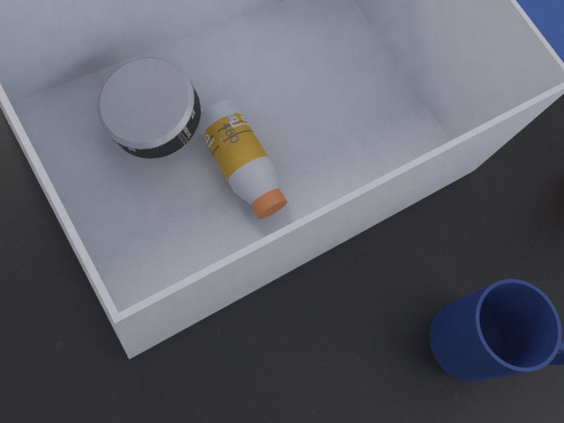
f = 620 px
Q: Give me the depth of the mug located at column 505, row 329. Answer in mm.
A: 561 millimeters.
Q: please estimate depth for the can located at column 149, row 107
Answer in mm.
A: 523 millimeters.
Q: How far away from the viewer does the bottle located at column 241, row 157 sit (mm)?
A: 537 millimeters.
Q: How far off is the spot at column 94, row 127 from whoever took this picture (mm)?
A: 567 millimeters.
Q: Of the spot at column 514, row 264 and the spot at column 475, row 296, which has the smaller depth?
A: The spot at column 475, row 296.
